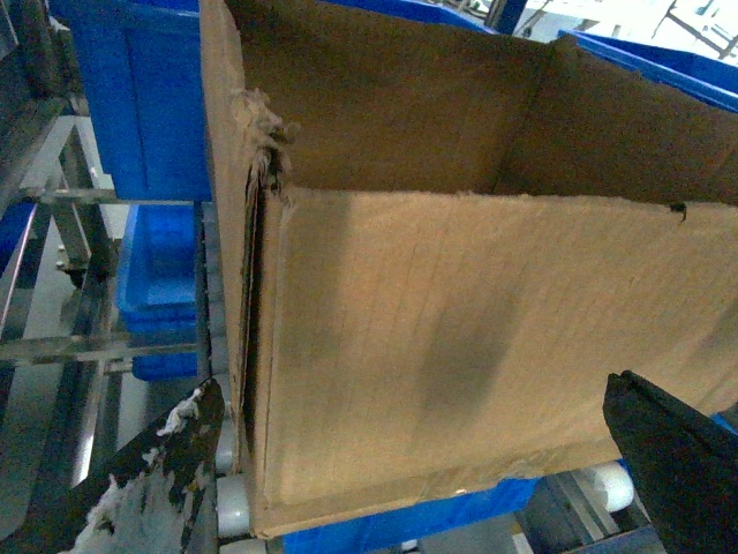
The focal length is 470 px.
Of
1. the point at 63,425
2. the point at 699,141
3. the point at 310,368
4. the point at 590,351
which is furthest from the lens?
the point at 63,425

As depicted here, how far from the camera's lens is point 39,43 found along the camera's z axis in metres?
0.65

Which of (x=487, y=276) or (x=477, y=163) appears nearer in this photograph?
(x=487, y=276)

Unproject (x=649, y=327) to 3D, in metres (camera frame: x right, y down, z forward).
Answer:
(0.113, 0.016, 0.194)

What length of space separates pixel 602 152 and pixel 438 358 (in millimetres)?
316

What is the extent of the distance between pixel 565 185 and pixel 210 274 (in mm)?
347

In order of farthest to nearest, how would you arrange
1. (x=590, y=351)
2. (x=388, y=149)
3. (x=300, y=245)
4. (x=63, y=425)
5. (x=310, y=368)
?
(x=63, y=425) → (x=388, y=149) → (x=590, y=351) → (x=310, y=368) → (x=300, y=245)

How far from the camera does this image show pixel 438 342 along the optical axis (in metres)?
0.16

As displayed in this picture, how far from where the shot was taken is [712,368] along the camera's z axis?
0.25 metres

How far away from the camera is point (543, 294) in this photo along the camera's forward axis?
0.16 m

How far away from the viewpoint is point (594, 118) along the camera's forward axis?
0.40m

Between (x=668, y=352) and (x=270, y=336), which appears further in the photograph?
(x=668, y=352)

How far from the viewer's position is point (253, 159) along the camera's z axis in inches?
4.39

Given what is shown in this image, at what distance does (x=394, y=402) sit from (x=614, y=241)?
0.09 m

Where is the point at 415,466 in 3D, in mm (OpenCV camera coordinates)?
(16, 84, 218)

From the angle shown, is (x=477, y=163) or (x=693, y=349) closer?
(x=693, y=349)

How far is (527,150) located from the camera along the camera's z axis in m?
0.47

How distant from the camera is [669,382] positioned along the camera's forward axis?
243 mm

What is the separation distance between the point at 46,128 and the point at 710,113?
2.338 feet

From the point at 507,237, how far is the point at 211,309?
352 mm

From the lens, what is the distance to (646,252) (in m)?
0.16

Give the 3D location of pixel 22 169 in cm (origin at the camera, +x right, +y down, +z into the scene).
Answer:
(-37.2, -12.4, 47.8)

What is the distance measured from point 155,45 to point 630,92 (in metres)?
0.39
